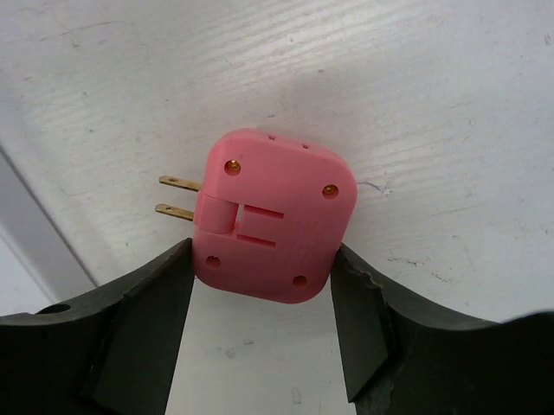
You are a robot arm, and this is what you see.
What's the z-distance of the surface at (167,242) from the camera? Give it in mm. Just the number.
185
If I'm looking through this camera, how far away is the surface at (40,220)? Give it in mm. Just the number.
178
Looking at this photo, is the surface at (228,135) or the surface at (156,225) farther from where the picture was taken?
surface at (156,225)
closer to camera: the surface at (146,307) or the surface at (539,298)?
surface at (146,307)
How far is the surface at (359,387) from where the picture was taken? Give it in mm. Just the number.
99
